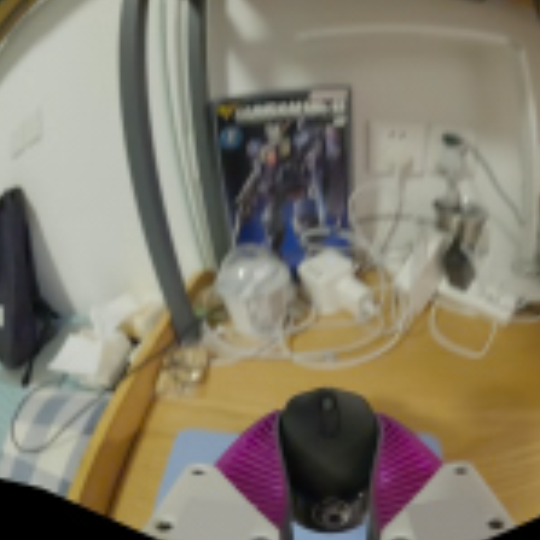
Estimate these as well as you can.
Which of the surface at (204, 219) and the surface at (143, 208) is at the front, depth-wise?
I'd say the surface at (143, 208).
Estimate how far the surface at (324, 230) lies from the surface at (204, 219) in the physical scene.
Somewhere around 23.7 centimeters.
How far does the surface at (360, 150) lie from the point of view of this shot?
50.7 centimeters from the camera.
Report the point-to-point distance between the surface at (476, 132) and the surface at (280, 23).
It comes to 39.6 centimeters.
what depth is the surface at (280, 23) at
Roughly 42.2 centimeters.
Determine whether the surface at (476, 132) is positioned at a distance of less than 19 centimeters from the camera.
no
